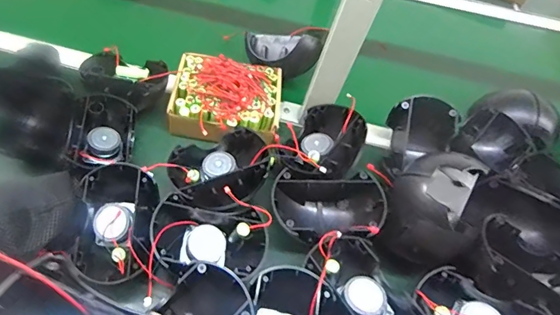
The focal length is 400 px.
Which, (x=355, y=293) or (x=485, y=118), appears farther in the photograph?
(x=485, y=118)

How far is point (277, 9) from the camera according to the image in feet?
3.259

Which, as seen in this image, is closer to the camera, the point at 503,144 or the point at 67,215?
the point at 67,215

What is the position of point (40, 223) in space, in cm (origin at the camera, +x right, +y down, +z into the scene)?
(-26.7, 7.4, 41.8)

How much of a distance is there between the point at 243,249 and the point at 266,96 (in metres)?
0.230

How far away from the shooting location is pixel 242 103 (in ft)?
1.919

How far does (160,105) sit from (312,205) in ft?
0.882

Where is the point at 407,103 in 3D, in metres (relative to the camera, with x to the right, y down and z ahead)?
(0.177, -0.080, 0.615)

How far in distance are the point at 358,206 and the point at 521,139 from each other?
29.6 centimetres

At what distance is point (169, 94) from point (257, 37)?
0.188 metres

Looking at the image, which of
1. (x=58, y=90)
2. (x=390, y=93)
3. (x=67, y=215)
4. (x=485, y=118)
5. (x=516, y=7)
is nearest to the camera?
(x=67, y=215)

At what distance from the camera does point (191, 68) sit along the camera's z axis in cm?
62.2

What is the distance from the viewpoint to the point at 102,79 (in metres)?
0.558

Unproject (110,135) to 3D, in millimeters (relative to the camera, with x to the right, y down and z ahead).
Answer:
(-237, -30, 530)

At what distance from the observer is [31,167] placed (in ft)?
1.730

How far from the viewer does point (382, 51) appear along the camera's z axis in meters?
0.796

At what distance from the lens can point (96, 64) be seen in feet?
1.909

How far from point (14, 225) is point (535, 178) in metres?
0.689

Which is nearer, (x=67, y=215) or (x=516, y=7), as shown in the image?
(x=67, y=215)

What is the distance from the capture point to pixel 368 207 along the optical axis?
1.861 feet

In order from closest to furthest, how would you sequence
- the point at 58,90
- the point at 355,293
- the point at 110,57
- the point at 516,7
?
1. the point at 355,293
2. the point at 58,90
3. the point at 110,57
4. the point at 516,7

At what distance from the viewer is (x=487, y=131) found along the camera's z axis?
0.699m

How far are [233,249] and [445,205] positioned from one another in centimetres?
25.5
